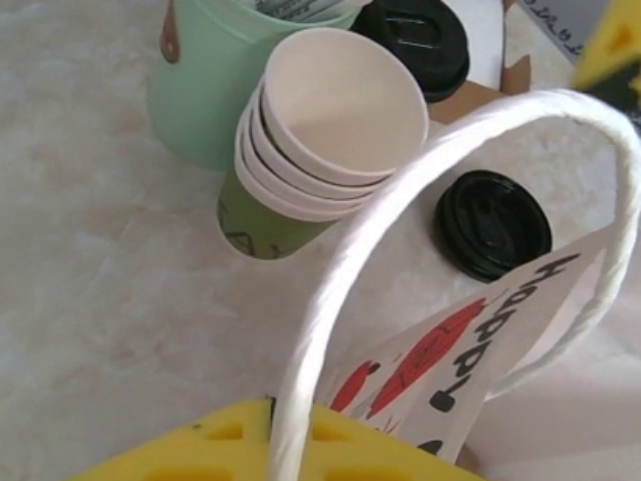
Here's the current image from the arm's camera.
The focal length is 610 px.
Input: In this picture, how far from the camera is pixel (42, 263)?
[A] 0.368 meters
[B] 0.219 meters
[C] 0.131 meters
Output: [A]
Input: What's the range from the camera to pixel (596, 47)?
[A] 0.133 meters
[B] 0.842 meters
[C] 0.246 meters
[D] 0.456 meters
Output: [A]
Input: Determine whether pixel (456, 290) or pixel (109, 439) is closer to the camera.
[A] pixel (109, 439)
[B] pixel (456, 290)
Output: [A]
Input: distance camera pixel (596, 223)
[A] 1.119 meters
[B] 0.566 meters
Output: [B]
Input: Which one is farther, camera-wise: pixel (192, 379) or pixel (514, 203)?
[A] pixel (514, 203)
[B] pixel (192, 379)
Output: [A]
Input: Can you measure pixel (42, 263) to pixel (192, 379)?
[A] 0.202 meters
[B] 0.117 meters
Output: [B]
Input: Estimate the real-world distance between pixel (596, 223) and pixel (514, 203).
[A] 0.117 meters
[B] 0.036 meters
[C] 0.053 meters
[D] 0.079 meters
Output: [A]
